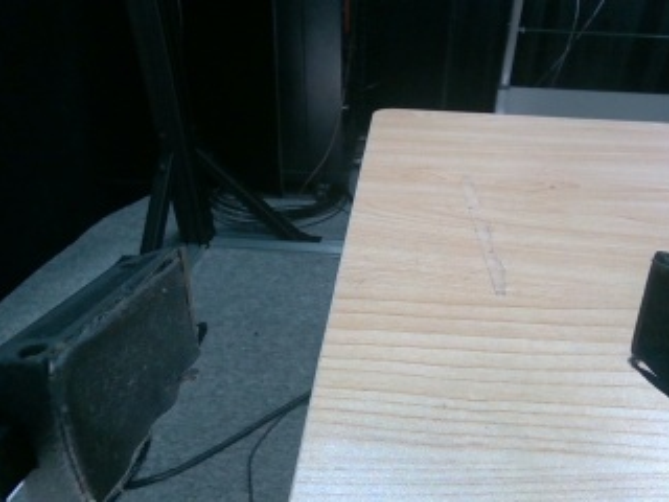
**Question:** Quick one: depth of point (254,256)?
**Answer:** 1.44 m, roughly.

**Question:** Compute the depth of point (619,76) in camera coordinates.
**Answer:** Close to 1.50 m.

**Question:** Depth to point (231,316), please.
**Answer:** Depth: 1.19 m.

